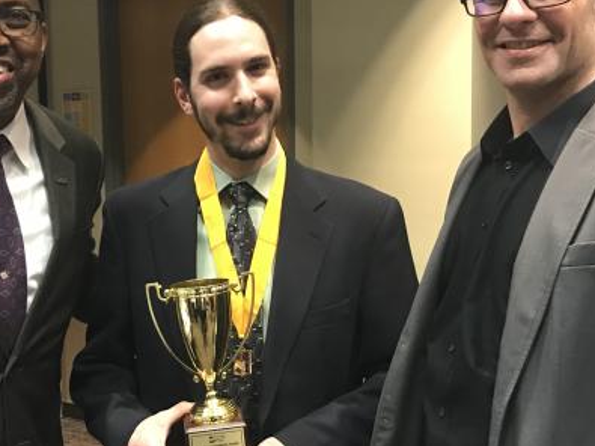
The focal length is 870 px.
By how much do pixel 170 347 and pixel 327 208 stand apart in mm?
366

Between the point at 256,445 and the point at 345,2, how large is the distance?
7.80 feet

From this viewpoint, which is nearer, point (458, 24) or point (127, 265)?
point (127, 265)

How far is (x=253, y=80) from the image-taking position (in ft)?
4.88

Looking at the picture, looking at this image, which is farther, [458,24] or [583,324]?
[458,24]

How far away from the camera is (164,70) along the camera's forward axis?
4.35m

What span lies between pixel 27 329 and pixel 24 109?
0.43 meters

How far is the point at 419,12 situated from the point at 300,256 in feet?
6.76

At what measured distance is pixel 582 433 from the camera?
1132mm

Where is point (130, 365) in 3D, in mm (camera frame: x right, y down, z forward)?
(-311, 265, 1593)

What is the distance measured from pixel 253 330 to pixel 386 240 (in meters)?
0.28

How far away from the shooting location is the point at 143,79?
4424mm

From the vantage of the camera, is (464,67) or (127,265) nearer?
(127,265)

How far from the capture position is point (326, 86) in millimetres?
3583

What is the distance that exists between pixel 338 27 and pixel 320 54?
0.13 meters

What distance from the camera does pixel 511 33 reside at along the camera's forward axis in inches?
48.9

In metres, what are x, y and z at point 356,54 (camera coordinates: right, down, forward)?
(0.23, -0.66, 3.49)

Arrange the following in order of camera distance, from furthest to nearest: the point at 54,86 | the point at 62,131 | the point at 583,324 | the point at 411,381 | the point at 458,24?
the point at 54,86 > the point at 458,24 > the point at 62,131 > the point at 411,381 > the point at 583,324

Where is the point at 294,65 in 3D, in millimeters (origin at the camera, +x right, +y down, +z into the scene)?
(-16, -696, 3895)

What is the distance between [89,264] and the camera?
1.67 metres

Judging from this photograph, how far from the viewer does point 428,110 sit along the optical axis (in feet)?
11.0

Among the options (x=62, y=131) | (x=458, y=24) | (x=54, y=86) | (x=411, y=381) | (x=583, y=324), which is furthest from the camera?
(x=54, y=86)

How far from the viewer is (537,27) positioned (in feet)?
4.04
